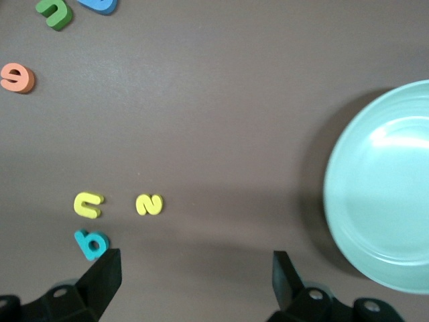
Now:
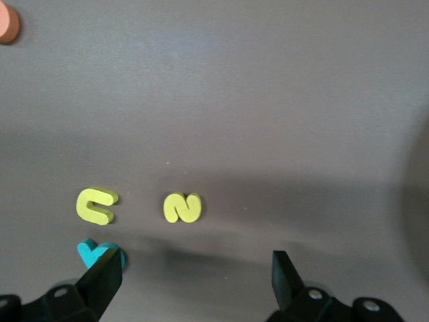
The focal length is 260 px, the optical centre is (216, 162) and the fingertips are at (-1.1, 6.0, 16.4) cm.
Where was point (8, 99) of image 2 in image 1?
[24, 131]
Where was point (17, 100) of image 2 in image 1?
[31, 132]
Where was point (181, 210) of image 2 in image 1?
[148, 206]
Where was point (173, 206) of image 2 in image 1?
[143, 203]
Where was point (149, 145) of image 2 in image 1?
[126, 161]
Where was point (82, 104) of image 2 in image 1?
[78, 134]
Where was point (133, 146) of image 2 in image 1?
[114, 162]
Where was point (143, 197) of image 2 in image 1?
[121, 198]
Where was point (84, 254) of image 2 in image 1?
[79, 240]
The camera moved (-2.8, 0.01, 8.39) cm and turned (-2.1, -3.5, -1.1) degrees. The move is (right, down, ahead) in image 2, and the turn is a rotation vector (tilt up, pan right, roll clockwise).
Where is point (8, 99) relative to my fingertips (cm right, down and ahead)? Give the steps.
Match in image 1: (24, 131)
Lens distortion: small
Without the rotation = (24, 131) rotated by (2.1, 3.5, 1.1) degrees = (47, 119)
Parallax in x = 47 - 8 = 39 px
Pixels from centre = 47 - 216 = -169 px
Depth = (focal length * move right - pixels from centre * move ahead) / parallax = (260 * (-2.8) - (-169) * 8.39) / 39 = (-728 - (-1417.91)) / 39 = 689.91 / 39 = 17.7 cm
Right of the camera = (x - centre x) * depth / focal length = (8 - 216) * 17.7 / 260 = -14.2 cm
Down from the camera = (y - centre y) * depth / focal length = (99 - 162) * 17.7 / 260 = -4.3 cm
Offset = (right, down, depth) - fingertips = (-14.2, -4.3, 17.7) - (-1.1, 6.0, 16.4) = (-13.1, -10.3, 1.3) cm
Between the fingers? no
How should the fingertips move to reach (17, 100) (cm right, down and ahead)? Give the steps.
Match in image 1: (31, 132)
Lens distortion: small
Without the rotation = (31, 132) rotated by (2.1, 3.5, 1.1) degrees = (54, 120)
Parallax in x = 54 - 17 = 37 px
Pixels from centre = 54 - 216 = -162 px
Depth = (focal length * move right - pixels from centre * move ahead) / parallax = (260 * (-2.8) - (-162) * 8.39) / 37 = (-728 - (-1359.18)) / 37 = 631.18 / 37 = 17.1 cm
Right of the camera = (x - centre x) * depth / focal length = (17 - 216) * 17.1 / 260 = -13.1 cm
Down from the camera = (y - centre y) * depth / focal length = (100 - 162) * 17.1 / 260 = -4.1 cm
Offset = (right, down, depth) - fingertips = (-13.1, -4.1, 17.1) - (-1.1, 6.0, 16.4) = (-12.0, -10.1, 0.7) cm
Between the fingers? no
